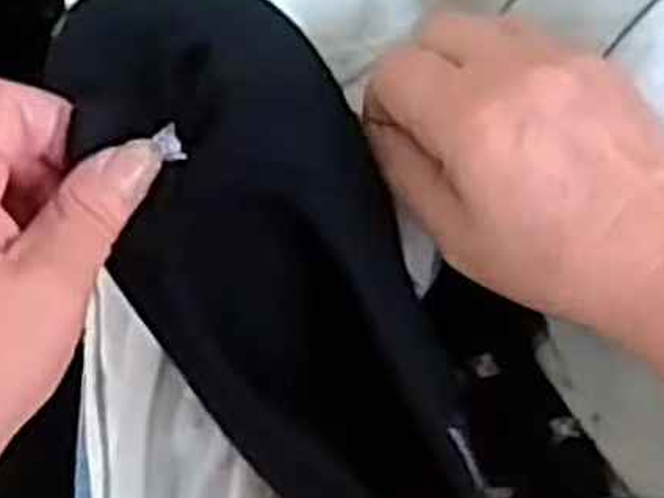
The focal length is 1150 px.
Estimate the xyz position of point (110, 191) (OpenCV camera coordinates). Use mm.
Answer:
(-69, -18, 363)

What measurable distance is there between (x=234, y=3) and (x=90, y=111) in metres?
0.060

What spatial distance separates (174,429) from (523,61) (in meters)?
0.190

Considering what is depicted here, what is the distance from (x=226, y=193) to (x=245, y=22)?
0.195 feet

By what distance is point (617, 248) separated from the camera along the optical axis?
13.49 inches

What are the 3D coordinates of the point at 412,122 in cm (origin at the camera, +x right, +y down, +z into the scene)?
(2.6, -4.0, 36.3)

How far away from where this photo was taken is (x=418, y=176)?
376mm

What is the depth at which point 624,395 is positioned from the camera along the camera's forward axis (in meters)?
0.423

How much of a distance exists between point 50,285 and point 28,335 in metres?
0.015

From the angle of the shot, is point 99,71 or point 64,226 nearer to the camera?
point 64,226

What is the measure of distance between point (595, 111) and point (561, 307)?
0.204 feet

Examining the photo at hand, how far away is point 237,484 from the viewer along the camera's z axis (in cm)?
43.1

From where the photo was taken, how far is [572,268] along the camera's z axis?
347 mm

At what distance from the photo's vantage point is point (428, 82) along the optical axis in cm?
36.5

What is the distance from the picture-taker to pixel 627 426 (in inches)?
16.61

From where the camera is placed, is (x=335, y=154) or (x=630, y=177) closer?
(x=630, y=177)

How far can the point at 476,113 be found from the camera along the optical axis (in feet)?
1.130

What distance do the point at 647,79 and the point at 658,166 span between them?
0.169 ft

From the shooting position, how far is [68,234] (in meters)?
0.351

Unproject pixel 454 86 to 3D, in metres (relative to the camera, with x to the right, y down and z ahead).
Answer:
(0.039, -0.051, 0.360)

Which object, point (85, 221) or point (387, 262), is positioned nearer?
point (85, 221)
